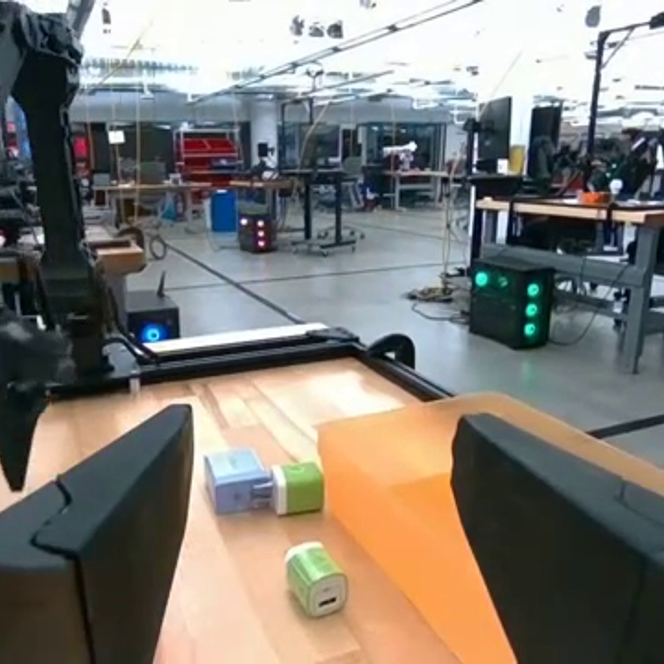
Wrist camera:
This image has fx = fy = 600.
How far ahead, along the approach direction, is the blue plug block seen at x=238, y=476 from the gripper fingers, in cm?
31.6
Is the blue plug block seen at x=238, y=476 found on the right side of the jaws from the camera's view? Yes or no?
no
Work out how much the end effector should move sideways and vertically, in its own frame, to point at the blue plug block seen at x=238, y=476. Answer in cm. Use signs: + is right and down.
-3.7, 22.8
